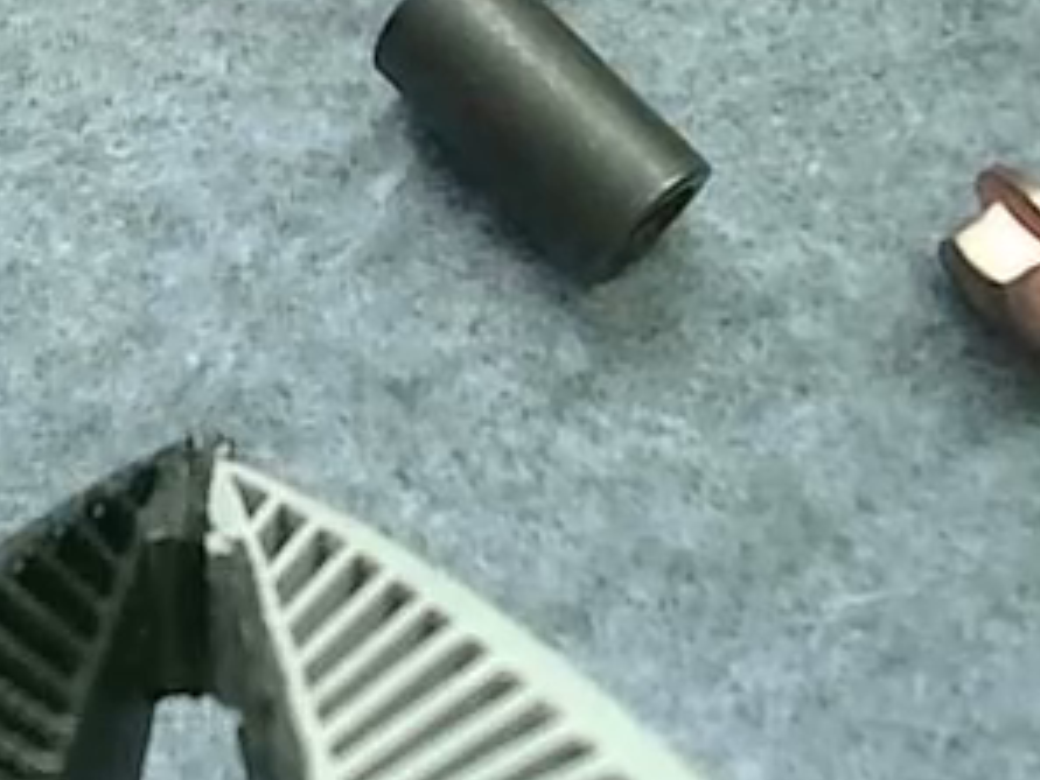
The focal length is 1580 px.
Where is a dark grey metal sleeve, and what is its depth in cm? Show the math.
Location: (523, 106)
Opposite edges: (470, 178), (594, 54)
Apparent size = √((594 - 470)² + (178 - 54)²) = 175 px
True size ≈ 1.8 cm
Depth = focal length × true size / apparent size = 1580 × 1.8 / 175 = 16.3 cm
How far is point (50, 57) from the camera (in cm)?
18.4
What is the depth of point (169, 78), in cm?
18.1
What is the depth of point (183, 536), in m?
0.12
